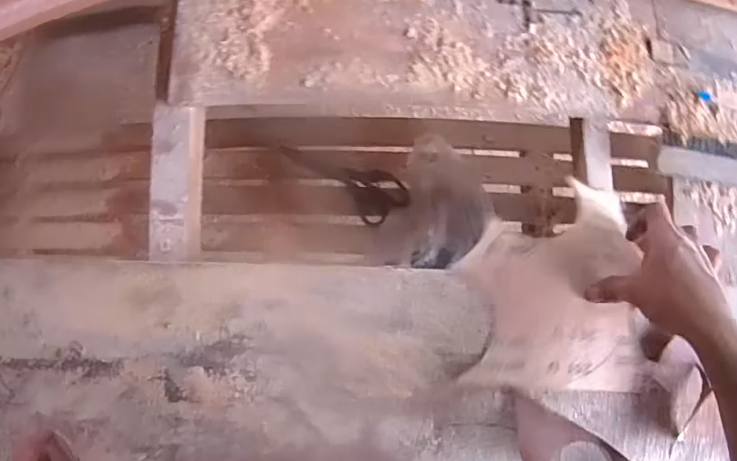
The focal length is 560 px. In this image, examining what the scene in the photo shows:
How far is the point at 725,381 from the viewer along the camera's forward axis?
0.34m

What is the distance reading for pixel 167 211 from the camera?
0.51m

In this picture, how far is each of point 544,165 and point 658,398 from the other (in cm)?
48.5

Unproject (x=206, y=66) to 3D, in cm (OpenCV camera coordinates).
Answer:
(-15.4, -16.1, 51.3)

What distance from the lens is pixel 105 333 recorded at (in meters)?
0.45

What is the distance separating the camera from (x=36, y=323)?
447 mm

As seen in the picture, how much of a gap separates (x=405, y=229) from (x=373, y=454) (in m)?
0.41

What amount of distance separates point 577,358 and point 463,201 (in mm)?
375

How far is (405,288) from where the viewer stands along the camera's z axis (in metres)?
0.47

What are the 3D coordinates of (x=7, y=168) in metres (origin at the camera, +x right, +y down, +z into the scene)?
(-0.627, -0.123, 0.832)

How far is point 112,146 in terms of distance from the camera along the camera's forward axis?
0.85 meters

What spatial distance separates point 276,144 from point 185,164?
299 millimetres

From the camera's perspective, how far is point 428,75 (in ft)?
1.73

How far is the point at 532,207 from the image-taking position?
0.88 meters

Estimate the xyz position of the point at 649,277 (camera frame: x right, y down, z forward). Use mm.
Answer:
(225, 32, 406)

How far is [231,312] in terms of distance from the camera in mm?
461
